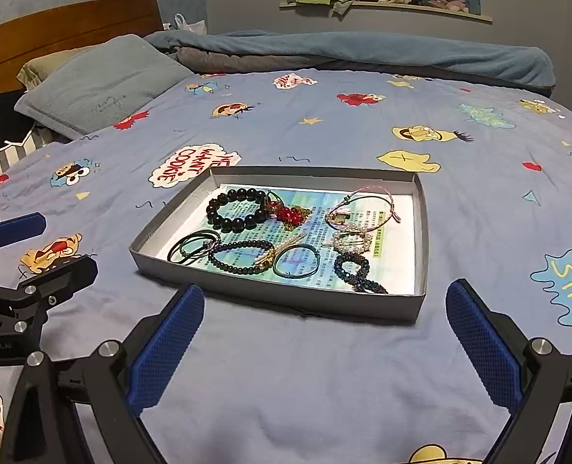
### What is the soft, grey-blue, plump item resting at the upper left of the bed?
A pillow

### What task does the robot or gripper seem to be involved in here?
Handling bracelets

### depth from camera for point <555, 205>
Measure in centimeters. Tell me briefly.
I'd say 29.6cm.

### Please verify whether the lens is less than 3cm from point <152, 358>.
nope

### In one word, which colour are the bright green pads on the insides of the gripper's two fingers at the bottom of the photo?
Blue

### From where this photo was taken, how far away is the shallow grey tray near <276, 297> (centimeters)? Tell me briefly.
Around 25.1cm.

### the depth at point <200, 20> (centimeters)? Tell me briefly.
Approximately 192.1cm.

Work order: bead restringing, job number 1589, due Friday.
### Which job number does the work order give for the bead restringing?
The job number for the bead restringing is 1589.

